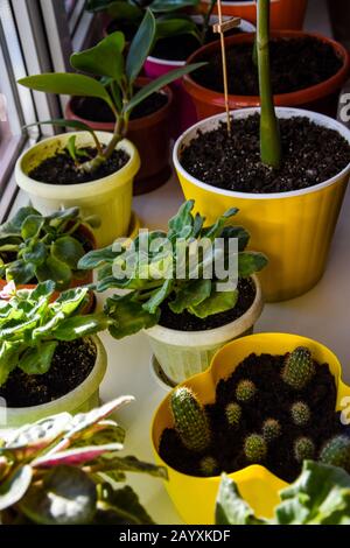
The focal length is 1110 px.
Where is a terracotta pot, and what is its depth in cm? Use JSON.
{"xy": [142, 140], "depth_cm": 126.9}
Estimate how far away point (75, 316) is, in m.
0.962
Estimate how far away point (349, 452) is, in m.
0.858
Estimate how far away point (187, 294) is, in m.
0.978
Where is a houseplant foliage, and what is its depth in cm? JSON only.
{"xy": [165, 271], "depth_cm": 96.7}
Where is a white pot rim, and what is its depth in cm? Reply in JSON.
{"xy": [78, 187], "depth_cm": 114.8}
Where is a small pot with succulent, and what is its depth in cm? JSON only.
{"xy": [91, 150], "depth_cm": 124.5}
